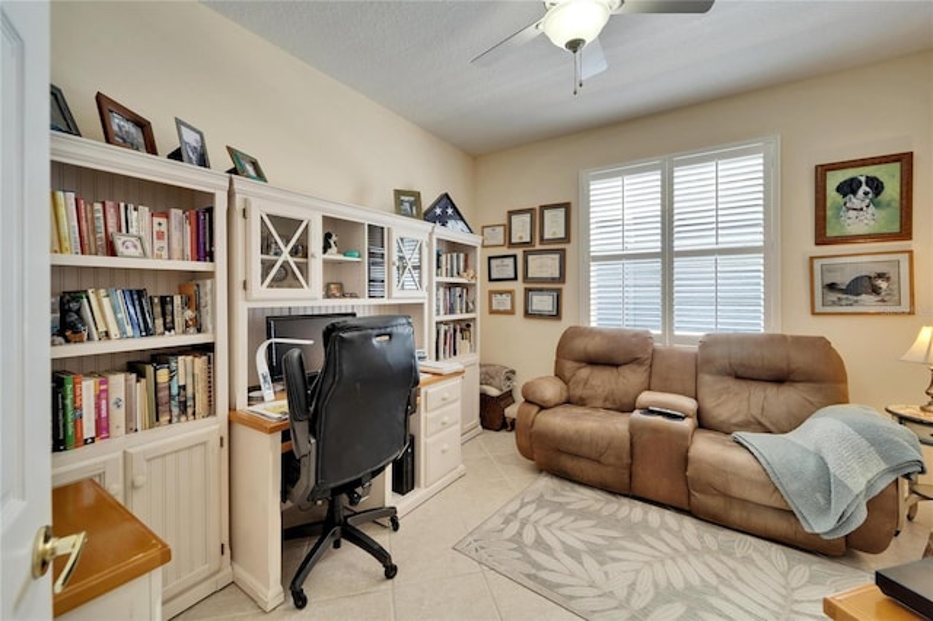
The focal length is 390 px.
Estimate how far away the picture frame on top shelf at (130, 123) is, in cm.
158.0
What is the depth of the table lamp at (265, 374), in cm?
189.9
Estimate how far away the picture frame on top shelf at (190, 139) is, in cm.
176.7
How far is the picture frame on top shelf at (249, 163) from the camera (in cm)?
199.3
